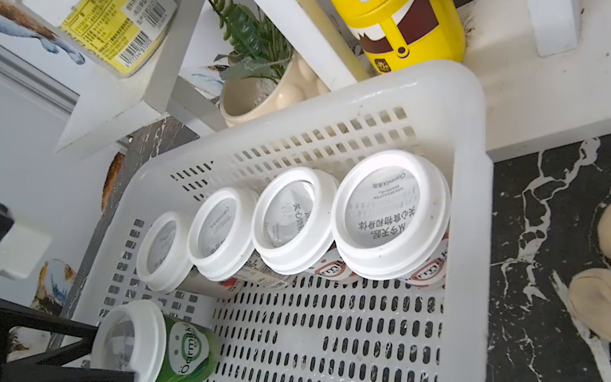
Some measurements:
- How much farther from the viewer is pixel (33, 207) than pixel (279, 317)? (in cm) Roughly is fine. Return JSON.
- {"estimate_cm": 41}
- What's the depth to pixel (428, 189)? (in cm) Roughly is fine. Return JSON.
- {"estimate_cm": 19}
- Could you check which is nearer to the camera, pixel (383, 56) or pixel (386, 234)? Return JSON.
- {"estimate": "pixel (386, 234)"}
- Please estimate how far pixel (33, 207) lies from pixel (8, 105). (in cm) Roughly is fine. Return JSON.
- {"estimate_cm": 16}
